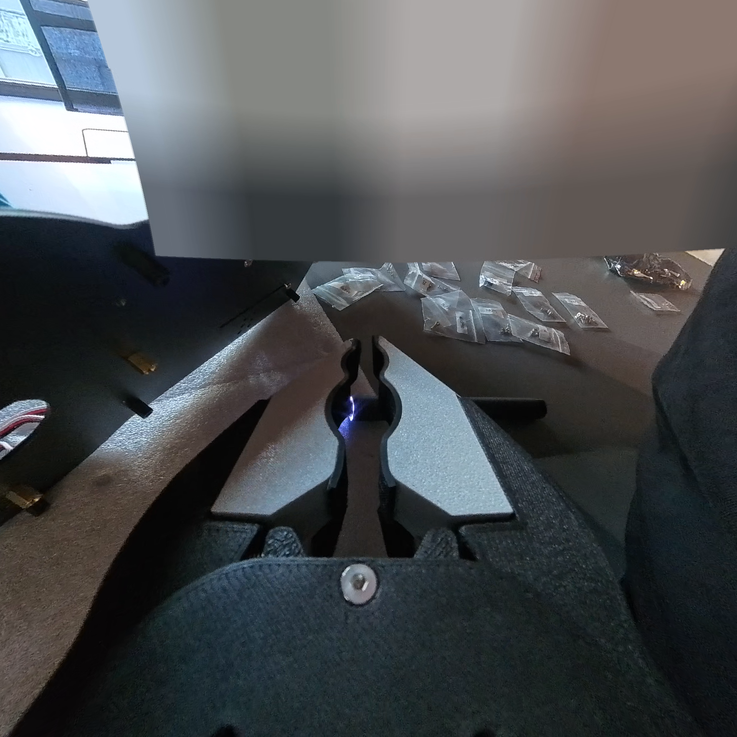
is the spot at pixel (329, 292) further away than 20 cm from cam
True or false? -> True
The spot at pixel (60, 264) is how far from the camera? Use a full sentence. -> The image puts the spot at pixel (60, 264) at a depth of 7 cm.
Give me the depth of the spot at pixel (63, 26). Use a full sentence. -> The distance between the lens and the spot at pixel (63, 26) is 142 cm.
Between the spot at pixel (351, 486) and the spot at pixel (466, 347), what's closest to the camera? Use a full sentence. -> Of the spot at pixel (351, 486) and the spot at pixel (466, 347), the shallower in depth is the spot at pixel (351, 486).
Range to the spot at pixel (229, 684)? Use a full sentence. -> The spot at pixel (229, 684) is at a depth of 4 cm.
